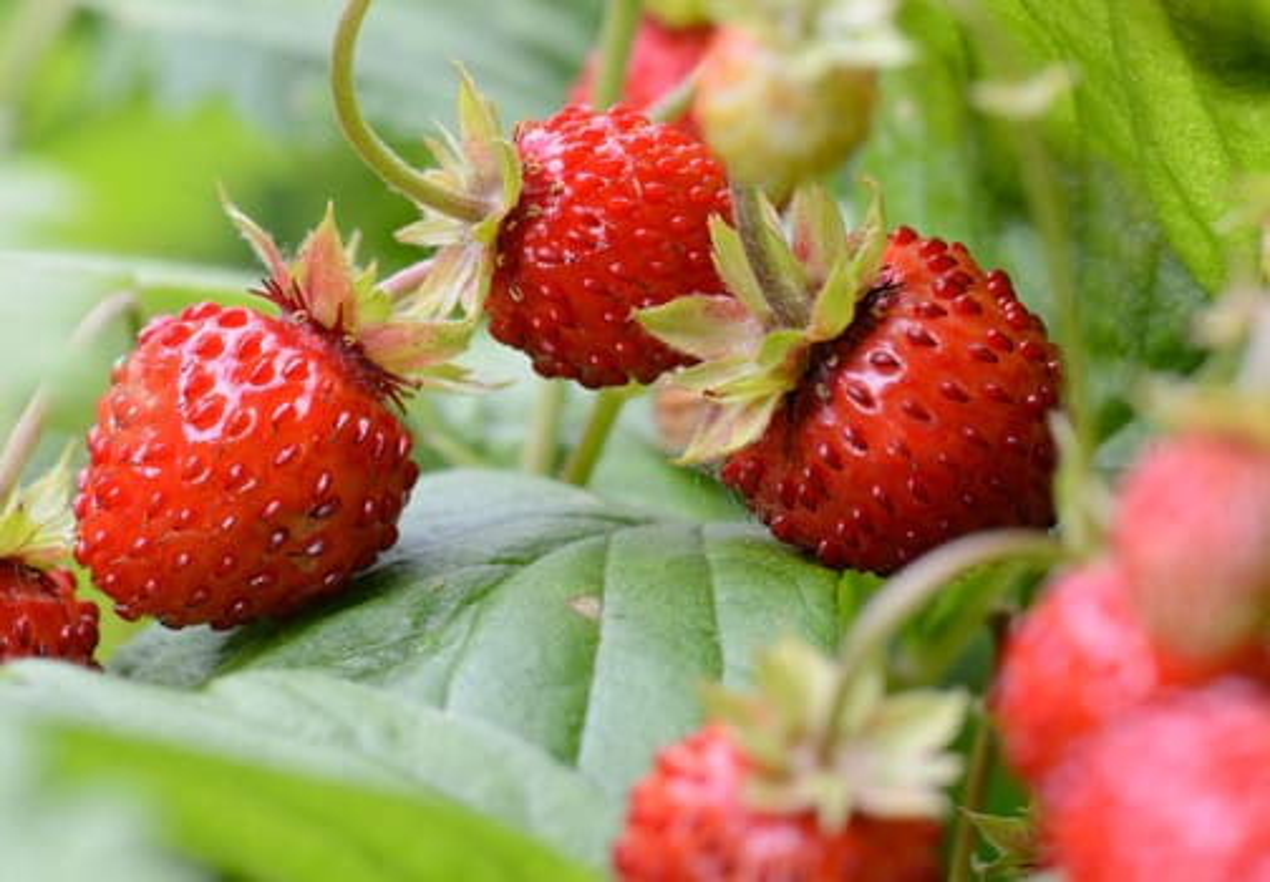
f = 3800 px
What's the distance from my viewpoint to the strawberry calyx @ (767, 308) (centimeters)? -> 14.3 centimeters
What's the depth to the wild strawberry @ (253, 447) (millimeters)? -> 148 millimeters
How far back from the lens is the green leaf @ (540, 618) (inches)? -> 5.6 inches
